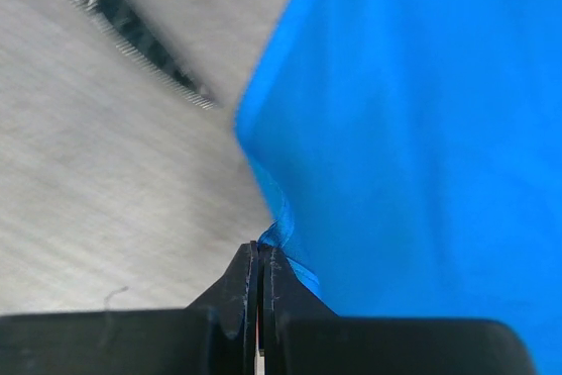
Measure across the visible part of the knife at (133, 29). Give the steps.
Physical size ≈ 1.5 cm
Opposite edges: (117, 47), (144, 19)
Apparent size = sqrt((144 - 117)^2 + (47 - 19)^2) = 39 px
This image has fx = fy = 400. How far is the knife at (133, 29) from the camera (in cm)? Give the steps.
Distance = focal length * physical size / apparent size = 400 * 1.5 / 39 = 15.4 cm
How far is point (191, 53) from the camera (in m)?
0.157
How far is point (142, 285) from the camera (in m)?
0.189
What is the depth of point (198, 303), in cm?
9.0
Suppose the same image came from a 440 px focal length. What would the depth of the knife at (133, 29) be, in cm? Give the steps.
Distance = focal length * physical size / apparent size = 440 * 1.5 / 39 = 16.9 cm
